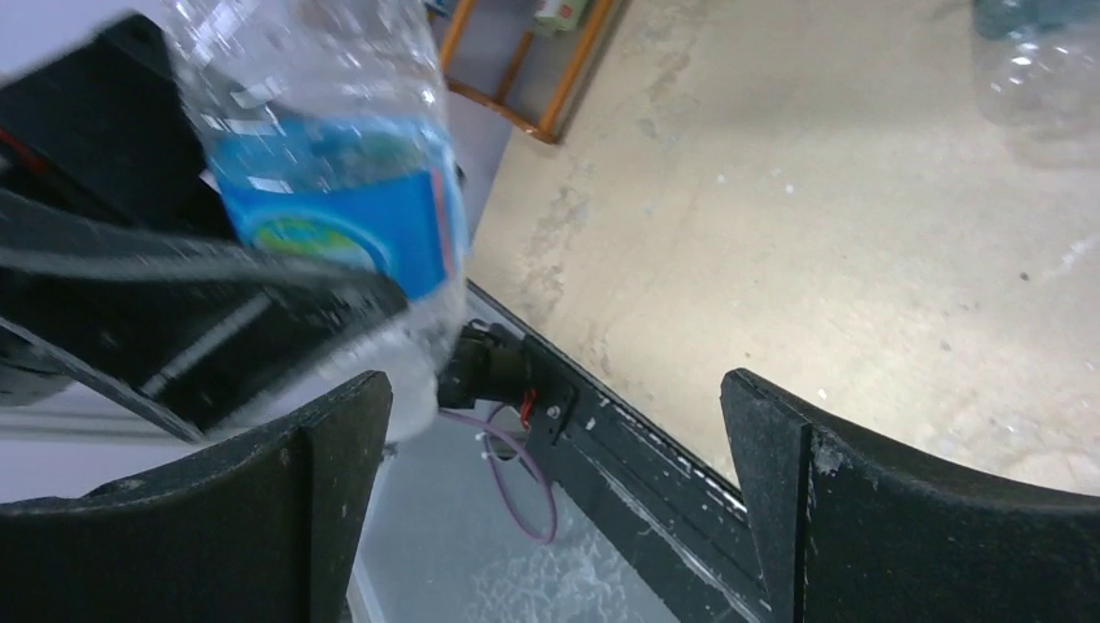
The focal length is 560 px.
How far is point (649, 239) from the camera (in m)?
0.562
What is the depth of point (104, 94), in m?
0.173
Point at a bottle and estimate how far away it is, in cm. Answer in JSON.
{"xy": [310, 78], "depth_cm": 12.8}
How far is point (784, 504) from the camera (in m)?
0.109
